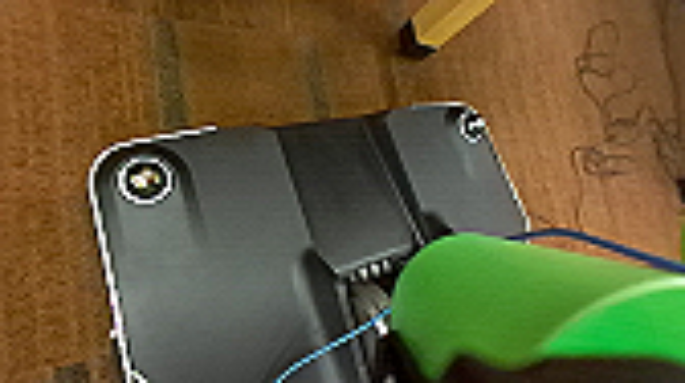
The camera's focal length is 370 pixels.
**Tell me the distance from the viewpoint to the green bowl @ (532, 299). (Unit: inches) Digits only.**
4.7

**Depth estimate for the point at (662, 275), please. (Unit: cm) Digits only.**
10.9

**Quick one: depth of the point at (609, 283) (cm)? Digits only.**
11.2

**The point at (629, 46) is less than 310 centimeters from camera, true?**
Yes.

